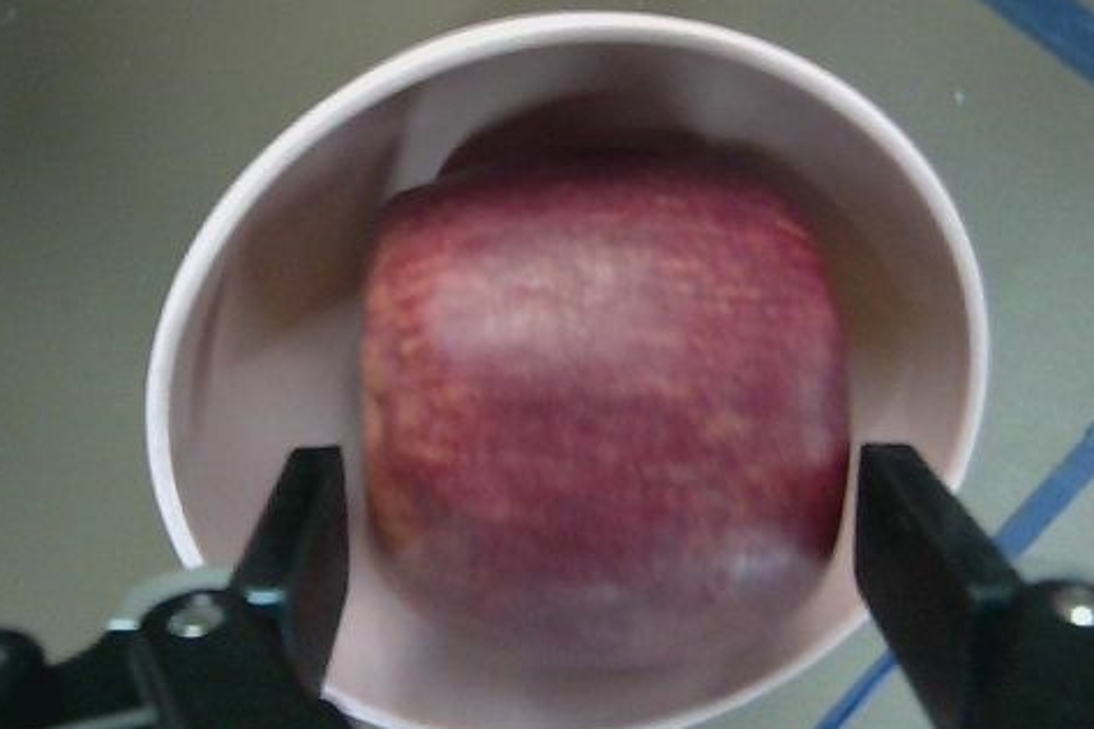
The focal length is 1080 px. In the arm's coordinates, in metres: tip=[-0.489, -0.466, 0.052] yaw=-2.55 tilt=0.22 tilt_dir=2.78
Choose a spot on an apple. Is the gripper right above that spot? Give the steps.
Apple: pixel (608, 414)
Spot straight below the gripper: (599, 497)
Offset right in the picture ≈ -0.002 m
Offset up in the picture ≈ 0.023 m
Picture right, in the arm's axes = (cos(yaw), sin(yaw)) = (cos(-2.55), sin(-2.55)) = (-0.830, -0.558)
Picture up, in the arm's axes = (-sin(yaw), cos(yaw)) = (0.558, -0.830)
Move = offset right × picture right + offset up × picture up = -0.002 × (-0.830, -0.558) + 0.023 × (0.558, -0.830) = (0.014, -0.018) m
Goal = tip + move = (-0.489, -0.466) + (0.014, -0.018) = (-0.475, -0.484) m
Distance to move = √(0.014² + (-0.018)²) = 0.023 m
Lined up (within 0.02 m)? 0.023 ≥ 0.02, so no
